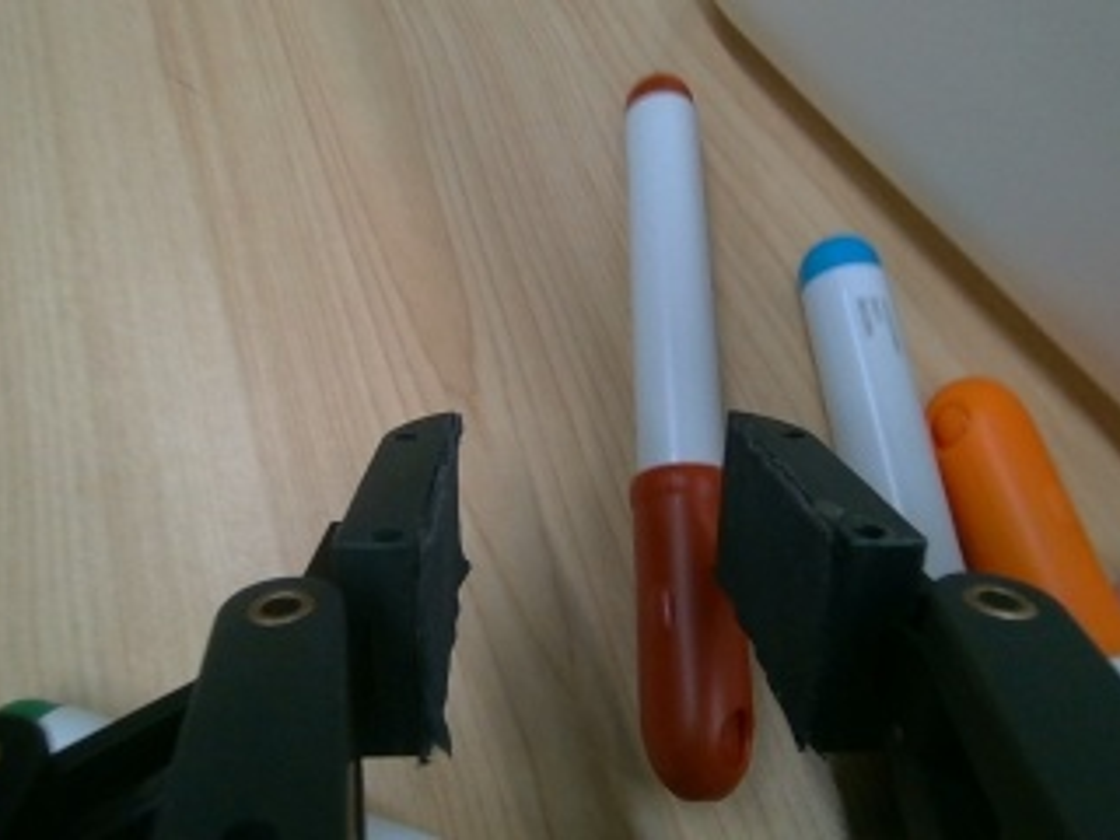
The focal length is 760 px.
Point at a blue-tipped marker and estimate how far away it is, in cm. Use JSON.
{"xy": [876, 397], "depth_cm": 12.5}
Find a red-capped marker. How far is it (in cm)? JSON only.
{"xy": [680, 421], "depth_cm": 11.7}
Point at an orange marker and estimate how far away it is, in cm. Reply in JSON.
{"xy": [1020, 502], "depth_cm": 11.6}
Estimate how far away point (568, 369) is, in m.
0.143
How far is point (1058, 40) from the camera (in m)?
0.107
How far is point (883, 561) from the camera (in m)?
0.068
